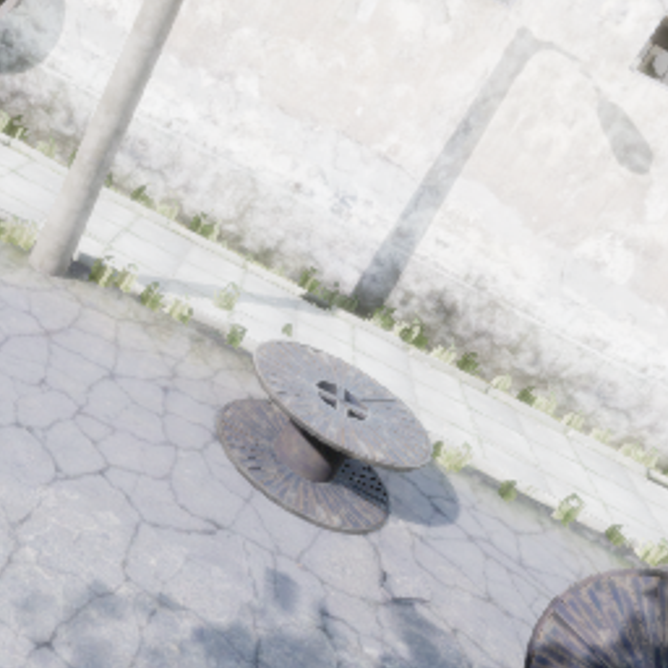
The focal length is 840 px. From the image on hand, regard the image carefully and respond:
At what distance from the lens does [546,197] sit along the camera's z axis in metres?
14.2

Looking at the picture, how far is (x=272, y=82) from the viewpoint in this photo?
13.4 meters

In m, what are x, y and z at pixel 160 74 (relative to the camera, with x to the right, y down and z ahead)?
(-2.93, -4.32, 13.35)

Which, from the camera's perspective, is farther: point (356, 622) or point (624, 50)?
point (624, 50)

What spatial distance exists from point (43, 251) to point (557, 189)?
27.6ft

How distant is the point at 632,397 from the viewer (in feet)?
50.8

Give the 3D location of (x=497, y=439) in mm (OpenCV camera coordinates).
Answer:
(2238, 1511, 12987)

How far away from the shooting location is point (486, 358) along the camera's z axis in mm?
15223

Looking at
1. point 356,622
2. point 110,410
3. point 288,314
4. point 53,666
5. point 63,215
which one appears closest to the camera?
point 53,666

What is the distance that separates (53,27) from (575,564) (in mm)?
11004

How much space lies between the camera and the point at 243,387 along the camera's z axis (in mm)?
10073

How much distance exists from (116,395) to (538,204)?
8.47m

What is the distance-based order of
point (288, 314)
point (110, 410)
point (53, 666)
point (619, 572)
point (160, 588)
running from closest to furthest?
point (53, 666) < point (160, 588) < point (619, 572) < point (110, 410) < point (288, 314)

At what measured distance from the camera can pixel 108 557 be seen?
6.32 meters

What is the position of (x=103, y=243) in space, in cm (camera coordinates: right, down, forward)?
(-338, -131, 1161)

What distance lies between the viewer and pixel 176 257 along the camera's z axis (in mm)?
12692

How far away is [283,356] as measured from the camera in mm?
9164

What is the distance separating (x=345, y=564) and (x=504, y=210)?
794 centimetres

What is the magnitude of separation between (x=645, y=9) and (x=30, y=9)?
9.54m

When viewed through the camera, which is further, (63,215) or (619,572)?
(63,215)

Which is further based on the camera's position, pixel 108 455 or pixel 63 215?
pixel 63 215

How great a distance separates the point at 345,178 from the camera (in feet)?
46.1

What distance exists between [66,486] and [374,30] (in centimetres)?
929
